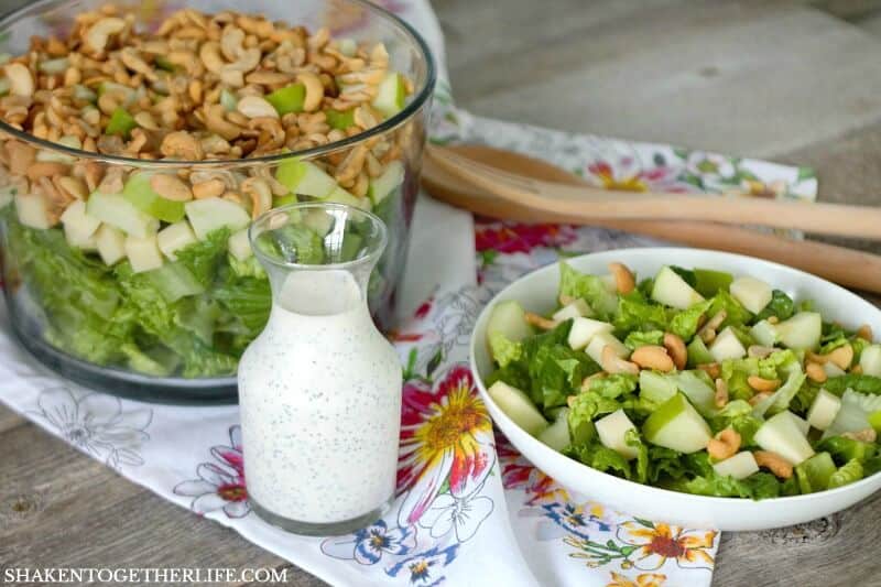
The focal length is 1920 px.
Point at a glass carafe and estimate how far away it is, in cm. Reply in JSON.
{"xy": [321, 374], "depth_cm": 82.9}
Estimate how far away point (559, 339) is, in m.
0.94
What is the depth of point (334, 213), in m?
0.85
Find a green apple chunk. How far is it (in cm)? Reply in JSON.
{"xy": [677, 426], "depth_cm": 85.8}
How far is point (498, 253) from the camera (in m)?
1.12
